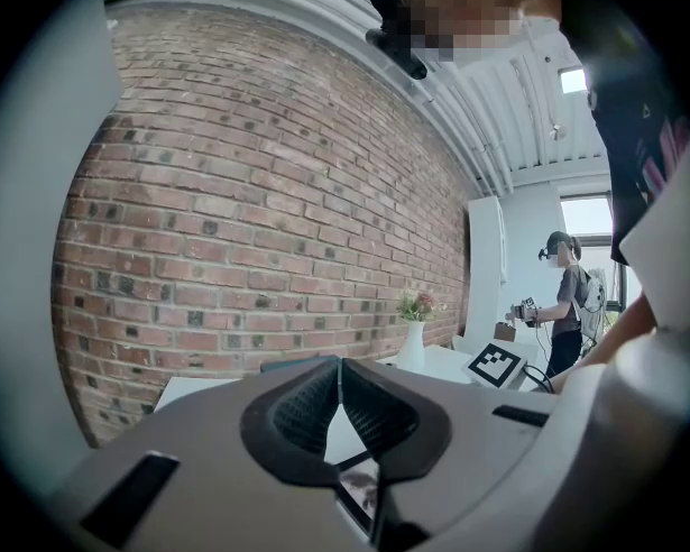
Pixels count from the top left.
What margin of depth does the spot at pixel x=486, y=261 have over the spot at pixel x=414, y=265?
318 mm
Is the spot at pixel x=399, y=251 nearer the camera than the spot at pixel x=313, y=156, or is it the reverse?
The spot at pixel x=313, y=156
From where the camera stands, is the spot at pixel x=416, y=128 or the spot at pixel x=469, y=181 closer?
The spot at pixel x=416, y=128
